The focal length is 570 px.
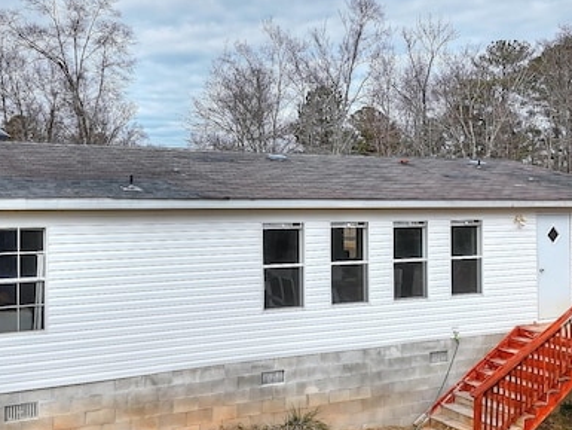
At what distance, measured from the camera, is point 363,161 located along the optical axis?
12.1 meters

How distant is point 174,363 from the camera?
7774mm

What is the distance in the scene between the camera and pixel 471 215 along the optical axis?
996 cm

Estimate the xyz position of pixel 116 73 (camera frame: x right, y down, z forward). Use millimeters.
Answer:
(-9286, -7730, 30508)

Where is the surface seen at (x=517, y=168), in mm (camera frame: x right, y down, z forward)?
(5320, -1068, 13539)

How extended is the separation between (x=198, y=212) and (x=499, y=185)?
6.09 m

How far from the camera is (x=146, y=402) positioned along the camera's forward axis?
7570 mm

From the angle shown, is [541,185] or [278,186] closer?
[278,186]

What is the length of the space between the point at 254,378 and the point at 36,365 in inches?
121

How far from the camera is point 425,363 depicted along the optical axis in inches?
381

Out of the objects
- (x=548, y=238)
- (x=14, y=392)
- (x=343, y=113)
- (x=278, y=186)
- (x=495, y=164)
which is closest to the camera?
(x=14, y=392)

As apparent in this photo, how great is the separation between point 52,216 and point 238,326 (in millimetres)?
3040

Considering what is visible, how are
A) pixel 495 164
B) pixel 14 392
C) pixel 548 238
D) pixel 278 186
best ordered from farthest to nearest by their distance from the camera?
pixel 495 164 → pixel 548 238 → pixel 278 186 → pixel 14 392

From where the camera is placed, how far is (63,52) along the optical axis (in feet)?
97.4

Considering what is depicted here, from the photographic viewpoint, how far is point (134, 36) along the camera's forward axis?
3050cm

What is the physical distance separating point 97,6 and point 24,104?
6.68 m

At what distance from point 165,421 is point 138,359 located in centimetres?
96

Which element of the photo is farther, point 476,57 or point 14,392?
point 476,57

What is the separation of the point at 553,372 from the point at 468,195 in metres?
2.96

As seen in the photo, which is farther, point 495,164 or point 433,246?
point 495,164

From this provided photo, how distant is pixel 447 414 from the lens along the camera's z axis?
9.40 meters

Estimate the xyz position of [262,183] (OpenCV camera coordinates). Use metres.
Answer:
(-0.38, -0.49, 8.95)

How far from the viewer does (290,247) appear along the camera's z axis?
28.6 feet
